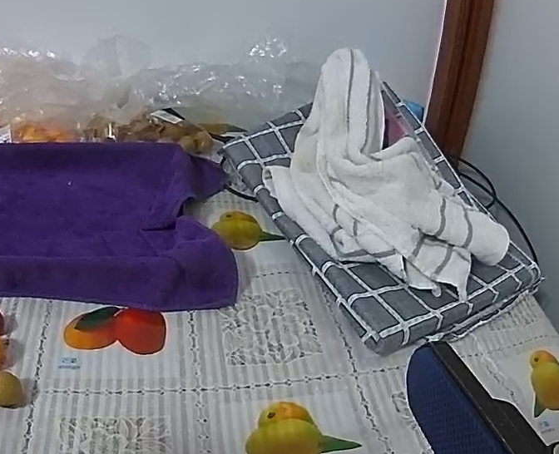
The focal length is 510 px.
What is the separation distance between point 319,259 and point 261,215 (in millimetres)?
112

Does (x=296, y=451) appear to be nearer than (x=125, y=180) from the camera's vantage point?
Yes

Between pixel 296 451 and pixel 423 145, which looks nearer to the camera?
pixel 296 451

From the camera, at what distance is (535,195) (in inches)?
23.87

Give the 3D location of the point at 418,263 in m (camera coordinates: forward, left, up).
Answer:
(0.440, -0.123, -0.032)

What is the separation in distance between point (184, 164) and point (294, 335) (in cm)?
23.2

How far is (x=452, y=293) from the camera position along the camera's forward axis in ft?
1.460

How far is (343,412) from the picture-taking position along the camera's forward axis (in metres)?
0.363

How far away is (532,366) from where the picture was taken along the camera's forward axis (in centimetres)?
40.9

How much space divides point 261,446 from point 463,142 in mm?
596

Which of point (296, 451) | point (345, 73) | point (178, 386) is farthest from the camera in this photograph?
point (345, 73)

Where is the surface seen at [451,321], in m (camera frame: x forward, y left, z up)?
(0.426, -0.152, -0.082)

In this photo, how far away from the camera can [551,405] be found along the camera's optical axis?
0.377 m

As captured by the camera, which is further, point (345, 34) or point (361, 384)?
point (345, 34)

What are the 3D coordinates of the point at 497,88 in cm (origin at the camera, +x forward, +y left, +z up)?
(66.7, -31.8, 18.9)

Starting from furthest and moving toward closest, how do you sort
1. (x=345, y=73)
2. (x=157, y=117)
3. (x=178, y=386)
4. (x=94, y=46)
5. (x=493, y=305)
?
1. (x=157, y=117)
2. (x=94, y=46)
3. (x=345, y=73)
4. (x=493, y=305)
5. (x=178, y=386)

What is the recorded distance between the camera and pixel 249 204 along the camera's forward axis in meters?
0.558

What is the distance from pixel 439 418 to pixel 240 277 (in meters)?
0.372

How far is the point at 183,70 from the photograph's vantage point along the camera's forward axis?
55.7cm

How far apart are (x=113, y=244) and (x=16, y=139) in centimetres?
22.1

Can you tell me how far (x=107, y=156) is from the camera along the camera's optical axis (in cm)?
55.7

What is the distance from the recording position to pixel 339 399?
0.373m
